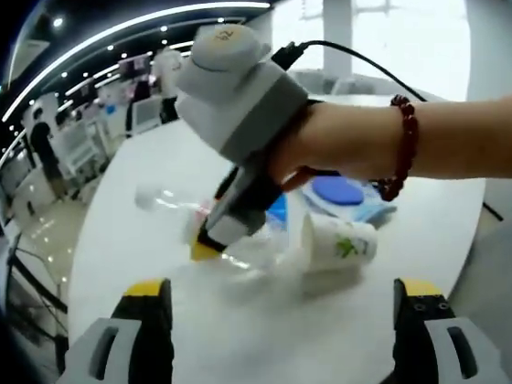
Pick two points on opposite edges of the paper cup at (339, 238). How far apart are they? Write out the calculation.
Actual span ≈ 5.5 cm
Edges: (339, 218), (339, 268)
Span in the image = 268 − 218 = 50 px
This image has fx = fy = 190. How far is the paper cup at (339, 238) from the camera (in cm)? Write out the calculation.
Depth = focal length × actual span ÷ span in the image = 190 × 5.5 ÷ 50 = 20.9 cm
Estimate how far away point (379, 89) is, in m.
2.048
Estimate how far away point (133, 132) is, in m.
1.619
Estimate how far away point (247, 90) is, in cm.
9.0
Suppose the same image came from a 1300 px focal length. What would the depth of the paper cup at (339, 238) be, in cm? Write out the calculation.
Depth = focal length × actual span ÷ span in the image = 1300 × 5.5 ÷ 50 = 143.0 cm
